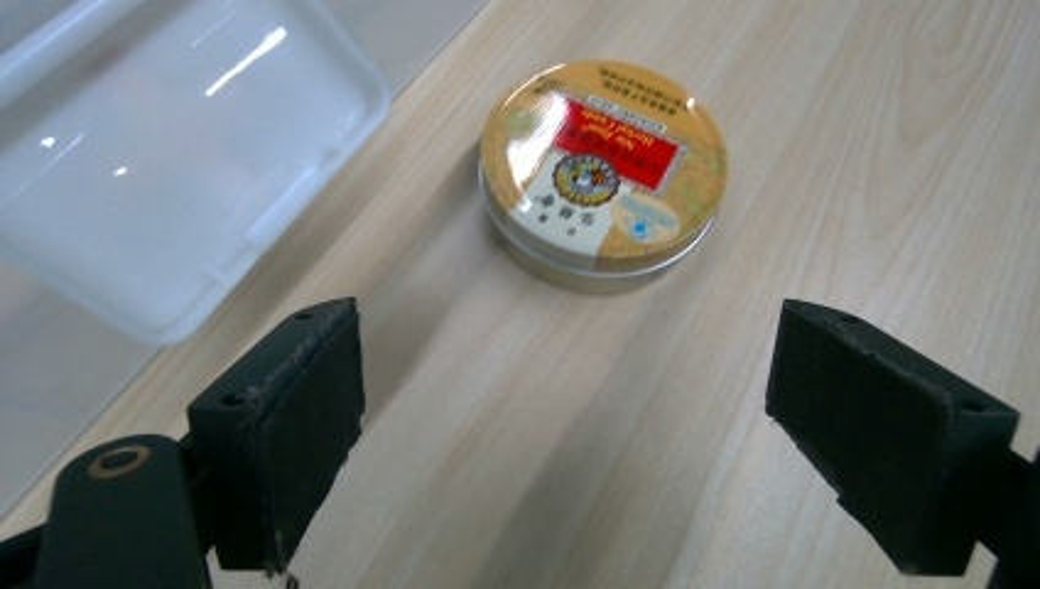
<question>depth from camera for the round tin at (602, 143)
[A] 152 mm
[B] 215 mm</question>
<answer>[A] 152 mm</answer>
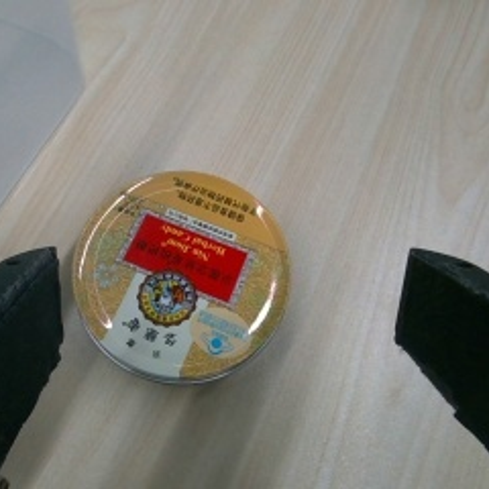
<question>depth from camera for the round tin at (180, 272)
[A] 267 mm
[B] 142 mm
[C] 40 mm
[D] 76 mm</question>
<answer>[B] 142 mm</answer>
